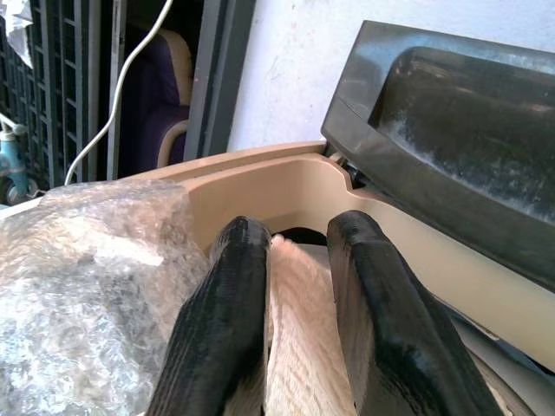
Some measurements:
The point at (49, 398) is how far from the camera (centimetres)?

roughly 12.2 centimetres

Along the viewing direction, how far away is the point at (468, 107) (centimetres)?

roughly 33.1 centimetres

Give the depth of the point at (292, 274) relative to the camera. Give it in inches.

roughly 3.9 inches

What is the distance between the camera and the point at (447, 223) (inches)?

roughly 13.9 inches

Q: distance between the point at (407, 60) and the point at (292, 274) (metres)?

roughly 0.333 metres

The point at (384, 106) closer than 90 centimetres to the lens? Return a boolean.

true

